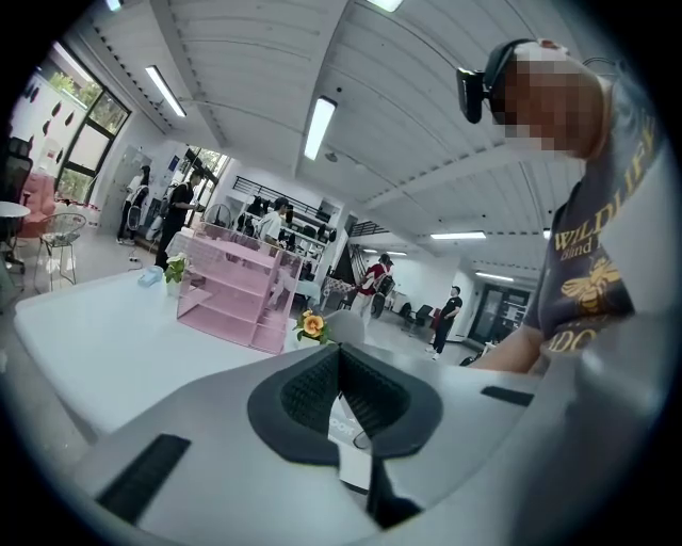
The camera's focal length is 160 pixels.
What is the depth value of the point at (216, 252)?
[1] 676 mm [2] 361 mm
[2] 361 mm
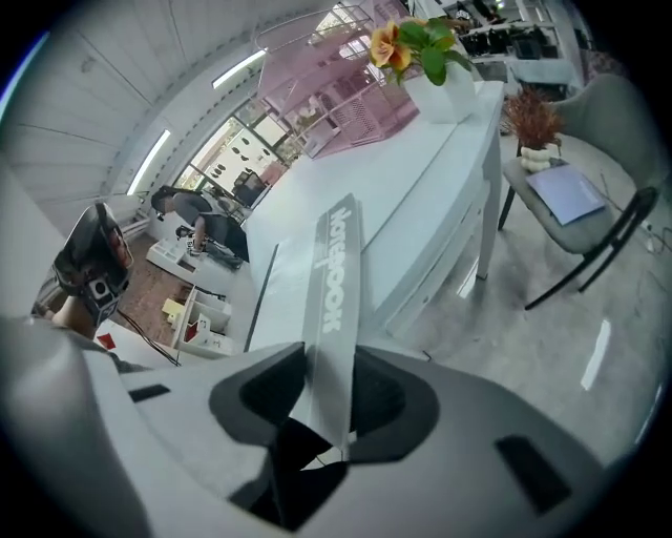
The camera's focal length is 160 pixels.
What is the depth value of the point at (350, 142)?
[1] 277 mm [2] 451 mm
[1] 277 mm
